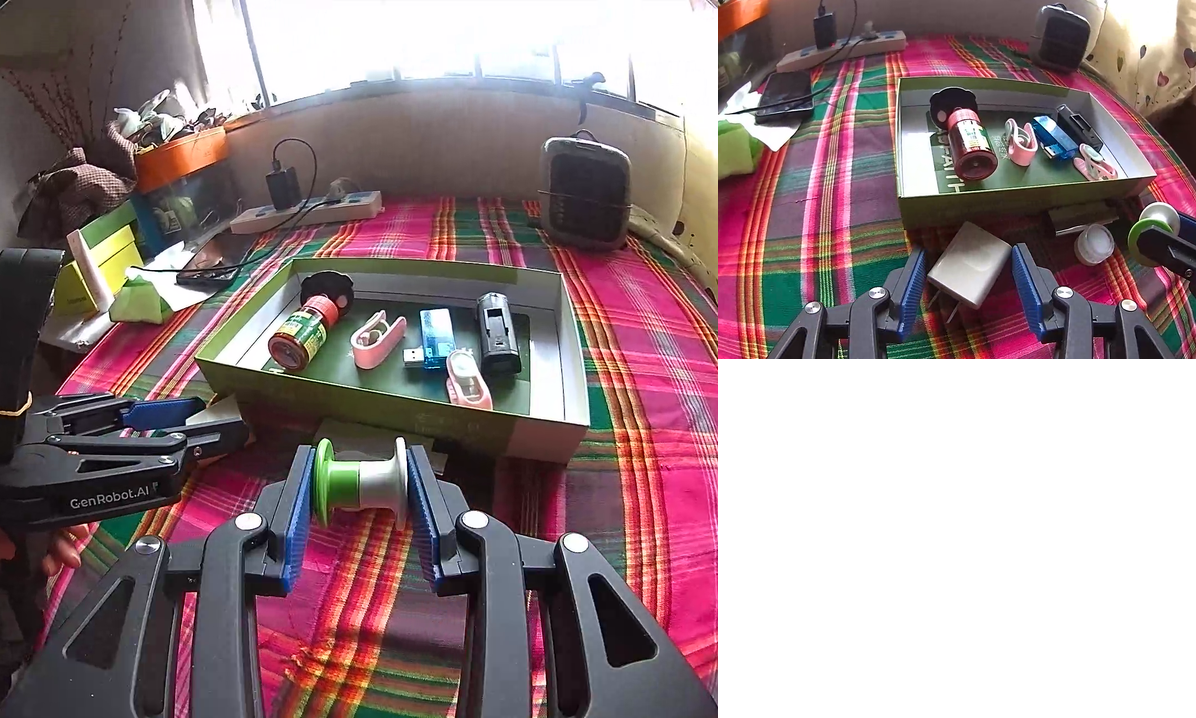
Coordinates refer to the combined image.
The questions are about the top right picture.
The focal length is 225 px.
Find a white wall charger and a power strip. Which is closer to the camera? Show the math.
White wall charger: at (970, 272), depth ≈ 11.0 cm
Power strip: at (841, 52), depth ≈ 29.2 cm
Depths: 11.0 < 29.2
Closer: white wall charger
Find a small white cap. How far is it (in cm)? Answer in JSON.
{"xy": [1095, 244], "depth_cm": 13.3}
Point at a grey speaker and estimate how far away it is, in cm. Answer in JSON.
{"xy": [1062, 38], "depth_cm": 32.7}
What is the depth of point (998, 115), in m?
0.231
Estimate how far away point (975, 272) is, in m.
0.110
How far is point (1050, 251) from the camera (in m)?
0.146
